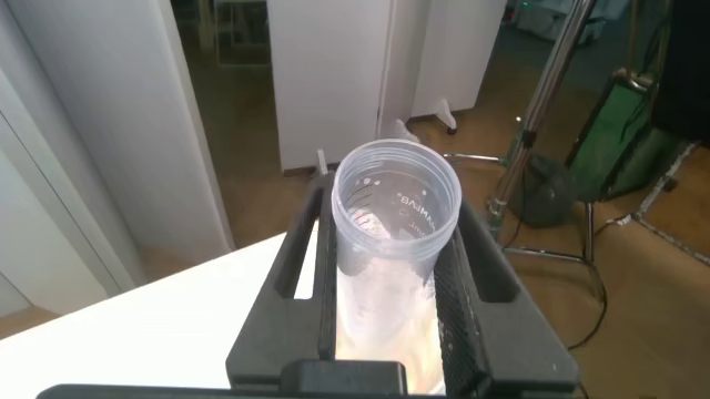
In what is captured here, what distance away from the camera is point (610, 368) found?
100.2 cm

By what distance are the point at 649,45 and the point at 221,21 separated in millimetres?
2002

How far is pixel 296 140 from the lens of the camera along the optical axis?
1369 millimetres

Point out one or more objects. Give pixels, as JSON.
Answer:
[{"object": "white-pigment test tube", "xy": [395, 239]}]

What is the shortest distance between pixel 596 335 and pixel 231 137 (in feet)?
5.109

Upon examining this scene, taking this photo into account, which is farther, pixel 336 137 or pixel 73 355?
pixel 336 137

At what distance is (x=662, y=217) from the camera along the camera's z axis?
4.653 ft

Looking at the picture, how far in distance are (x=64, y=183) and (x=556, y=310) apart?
1.296 meters

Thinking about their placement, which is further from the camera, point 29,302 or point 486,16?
point 486,16

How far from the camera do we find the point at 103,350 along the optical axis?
0.821ft

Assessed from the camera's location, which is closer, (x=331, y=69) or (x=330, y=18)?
(x=330, y=18)

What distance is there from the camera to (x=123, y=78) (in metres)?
0.734

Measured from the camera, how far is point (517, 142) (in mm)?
854

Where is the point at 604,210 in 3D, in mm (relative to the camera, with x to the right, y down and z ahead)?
(1033, 28, 1464)

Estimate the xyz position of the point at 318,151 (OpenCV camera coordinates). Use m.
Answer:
(-0.131, -0.205, 1.423)

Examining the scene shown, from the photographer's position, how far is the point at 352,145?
4.822 feet

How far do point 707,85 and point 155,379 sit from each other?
4.452 ft

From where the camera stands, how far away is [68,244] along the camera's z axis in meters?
0.705
